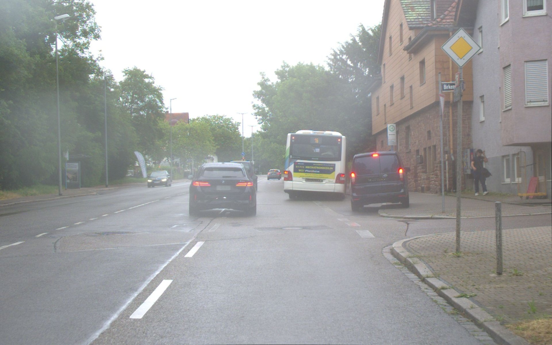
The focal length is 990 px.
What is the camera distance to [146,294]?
36.3 ft

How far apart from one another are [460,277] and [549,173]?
21.0 metres

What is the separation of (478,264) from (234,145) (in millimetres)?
14069

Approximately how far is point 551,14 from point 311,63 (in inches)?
1600

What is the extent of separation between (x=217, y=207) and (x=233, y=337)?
60.2ft

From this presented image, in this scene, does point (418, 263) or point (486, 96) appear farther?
point (486, 96)

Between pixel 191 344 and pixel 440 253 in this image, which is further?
pixel 440 253

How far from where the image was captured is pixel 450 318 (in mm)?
9420

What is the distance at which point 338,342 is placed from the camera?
8.20 metres

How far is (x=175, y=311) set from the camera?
9.77 meters

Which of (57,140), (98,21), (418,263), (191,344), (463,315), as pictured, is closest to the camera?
(191,344)

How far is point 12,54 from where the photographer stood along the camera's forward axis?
135ft

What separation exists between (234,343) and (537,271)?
552 centimetres

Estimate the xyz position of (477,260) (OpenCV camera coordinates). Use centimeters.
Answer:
(282, 127, 1369)

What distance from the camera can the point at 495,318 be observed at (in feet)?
30.0

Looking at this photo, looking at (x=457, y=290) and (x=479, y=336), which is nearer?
(x=479, y=336)

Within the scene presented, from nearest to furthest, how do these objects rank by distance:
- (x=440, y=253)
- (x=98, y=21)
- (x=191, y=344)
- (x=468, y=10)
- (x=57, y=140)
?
(x=191, y=344) → (x=440, y=253) → (x=468, y=10) → (x=57, y=140) → (x=98, y=21)

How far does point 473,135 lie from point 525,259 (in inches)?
1108

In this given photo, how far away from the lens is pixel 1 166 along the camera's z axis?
200 ft

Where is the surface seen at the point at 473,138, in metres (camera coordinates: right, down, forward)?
(8.32, -1.26, 41.20)

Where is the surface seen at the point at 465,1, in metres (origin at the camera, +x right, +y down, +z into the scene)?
(8.20, -7.12, 42.14)

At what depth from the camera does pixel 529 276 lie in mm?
11966

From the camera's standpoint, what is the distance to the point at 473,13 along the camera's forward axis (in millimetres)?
40160
